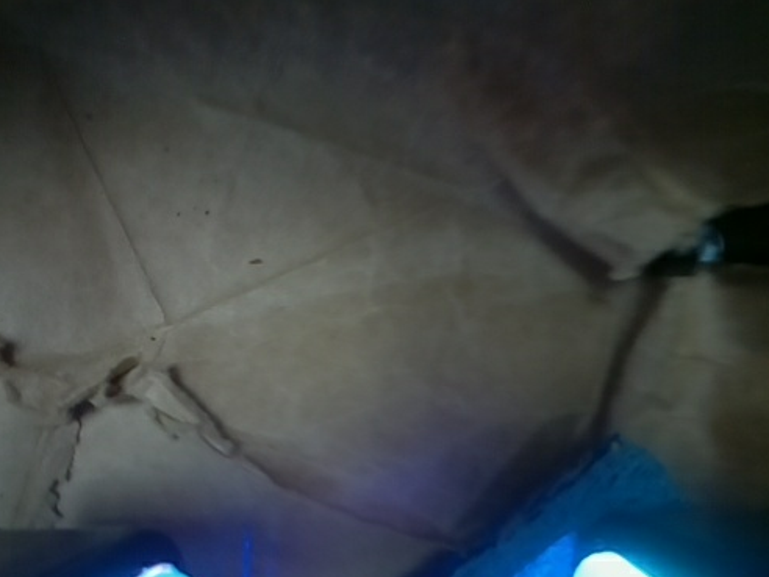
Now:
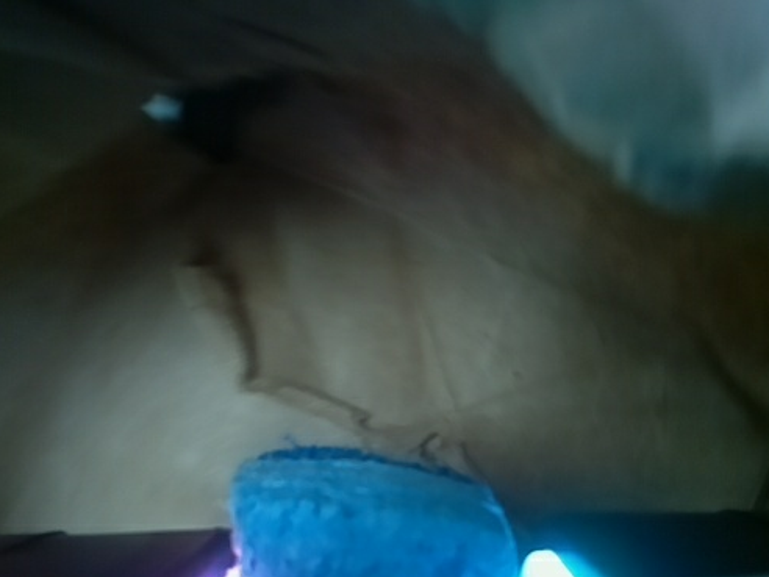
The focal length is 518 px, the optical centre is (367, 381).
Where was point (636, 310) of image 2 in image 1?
[412, 158]
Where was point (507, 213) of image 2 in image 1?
[207, 30]
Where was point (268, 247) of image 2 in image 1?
out of view
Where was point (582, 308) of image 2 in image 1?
[336, 161]
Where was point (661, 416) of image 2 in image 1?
[465, 299]
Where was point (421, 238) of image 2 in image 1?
[89, 79]
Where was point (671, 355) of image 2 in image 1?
[466, 216]
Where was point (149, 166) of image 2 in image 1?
out of view
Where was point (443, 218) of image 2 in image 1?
[116, 46]
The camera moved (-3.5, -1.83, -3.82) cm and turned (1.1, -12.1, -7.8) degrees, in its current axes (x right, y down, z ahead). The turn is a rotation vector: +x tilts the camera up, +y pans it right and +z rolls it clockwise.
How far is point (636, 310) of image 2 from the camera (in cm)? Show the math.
Match in image 1: (412, 158)
Lens distortion: small
Corrected for the turn = (412, 158) rotated by (-1.1, 12.1, 7.8) degrees = (556, 175)
Shift in y = 175 - 310 = -135 px
Pixels from centre = 175 - 381 = -206 px
Depth = (focal length · move down - pixels from centre · move ahead) / shift = (518 · (-1.83) - (-206) · (-3.82)) / (-135) = (-947.94 - 786.92) / (-135) = -1734.86 / (-135) = 12.9 cm
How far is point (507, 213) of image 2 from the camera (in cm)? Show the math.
Match in image 1: (207, 30)
Lens distortion: too large to triangulate
Estimated depth ≈ 12.6 cm
